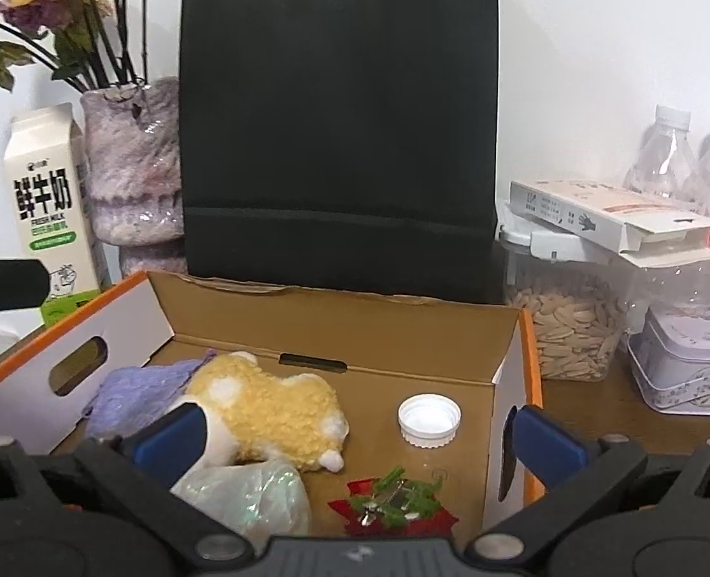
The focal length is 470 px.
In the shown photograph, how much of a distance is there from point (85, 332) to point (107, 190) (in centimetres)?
13.2

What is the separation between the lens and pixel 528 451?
0.118 m

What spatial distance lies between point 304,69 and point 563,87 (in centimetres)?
22.5

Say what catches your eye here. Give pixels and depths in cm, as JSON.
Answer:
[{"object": "cardboard box", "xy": [335, 312], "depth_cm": 36.2}]

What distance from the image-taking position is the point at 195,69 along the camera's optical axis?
1.095ft

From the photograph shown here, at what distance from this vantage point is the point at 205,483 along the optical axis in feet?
0.666

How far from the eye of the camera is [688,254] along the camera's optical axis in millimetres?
254

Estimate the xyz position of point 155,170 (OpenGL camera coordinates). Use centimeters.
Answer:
(-17.4, 10.2, -37.7)

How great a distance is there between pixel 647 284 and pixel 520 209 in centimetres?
12.7

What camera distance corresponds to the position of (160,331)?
0.408 m

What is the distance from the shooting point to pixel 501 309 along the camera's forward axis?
12.72 inches

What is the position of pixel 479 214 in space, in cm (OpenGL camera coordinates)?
(8.3, 5.0, -30.9)

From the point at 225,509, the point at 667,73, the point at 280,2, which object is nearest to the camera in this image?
the point at 225,509

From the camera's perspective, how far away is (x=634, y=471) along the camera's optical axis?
0.238 ft

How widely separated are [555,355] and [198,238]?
0.308 m

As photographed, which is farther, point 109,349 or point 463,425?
point 109,349

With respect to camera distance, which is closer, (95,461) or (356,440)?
(95,461)

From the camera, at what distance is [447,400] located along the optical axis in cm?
31.2
